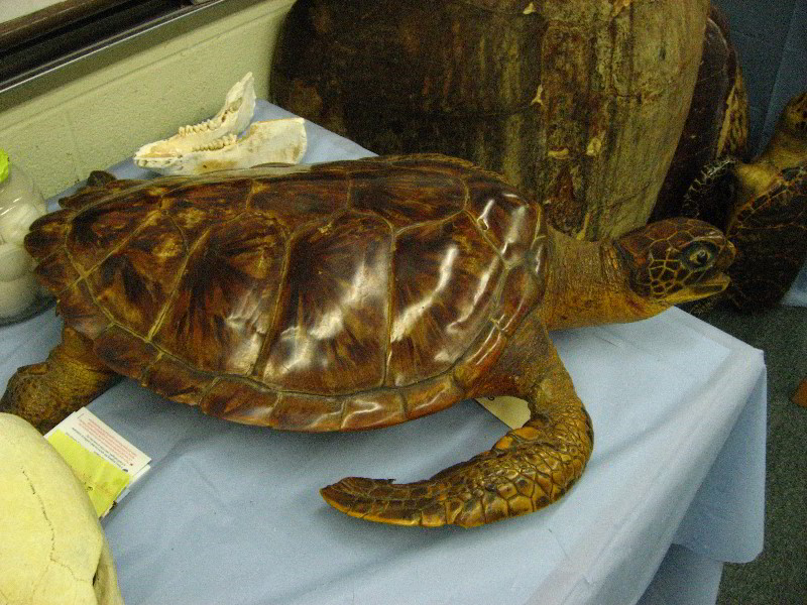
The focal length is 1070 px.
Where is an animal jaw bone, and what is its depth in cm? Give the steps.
Location: (237, 150)
Edges: (134, 162), (306, 136)
Size in pixels = sqrt((306 - 134)^2 + (162 - 136)^2) = 174 px
Physical size ≈ 21.7 cm
Depth = focal length * physical size / size in pixels = 1070 * 21.7 / 174 = 133.4 cm
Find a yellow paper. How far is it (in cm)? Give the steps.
Location: (92, 472)
Edges: (53, 431), (115, 498)
Size in pixels = sqrt((115 - 53)^2 + (498 - 431)^2) = 91 px
Physical size ≈ 8.7 cm
Depth = focal length * physical size / size in pixels = 1070 * 8.7 / 91 = 102.3 cm
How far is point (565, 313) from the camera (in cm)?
112.7
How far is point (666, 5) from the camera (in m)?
1.334
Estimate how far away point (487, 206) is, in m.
1.068
